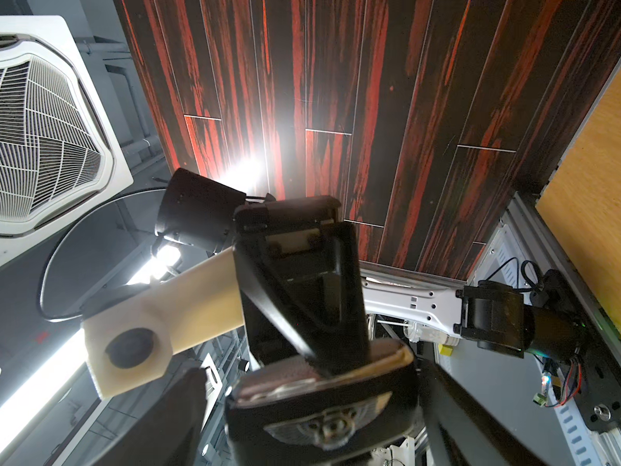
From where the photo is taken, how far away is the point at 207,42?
22.65 inches

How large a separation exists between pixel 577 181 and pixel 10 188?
229.0cm

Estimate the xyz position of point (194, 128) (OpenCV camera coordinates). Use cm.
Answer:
(-32.0, -26.9, 71.1)

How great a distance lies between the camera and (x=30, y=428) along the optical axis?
0.470 metres

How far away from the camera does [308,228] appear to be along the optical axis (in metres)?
0.124

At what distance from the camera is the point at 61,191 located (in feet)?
5.397

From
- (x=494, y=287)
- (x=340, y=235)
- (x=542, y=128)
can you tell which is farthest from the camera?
(x=542, y=128)

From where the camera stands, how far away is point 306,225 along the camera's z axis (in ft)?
0.417

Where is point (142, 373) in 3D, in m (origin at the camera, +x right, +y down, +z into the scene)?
(-0.079, 0.062, 0.122)

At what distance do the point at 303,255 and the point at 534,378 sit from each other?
520 millimetres

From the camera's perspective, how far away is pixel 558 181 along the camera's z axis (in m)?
0.446

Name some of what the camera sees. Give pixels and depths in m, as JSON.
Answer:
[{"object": "winged badge", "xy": [326, 431], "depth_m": 0.078}]

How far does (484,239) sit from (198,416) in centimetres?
72.6

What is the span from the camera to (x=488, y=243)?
0.647 m

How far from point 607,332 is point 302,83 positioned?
61.4 centimetres

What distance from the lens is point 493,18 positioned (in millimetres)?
424

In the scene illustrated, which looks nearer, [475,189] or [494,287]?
[494,287]

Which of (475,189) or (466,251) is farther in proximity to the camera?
(466,251)
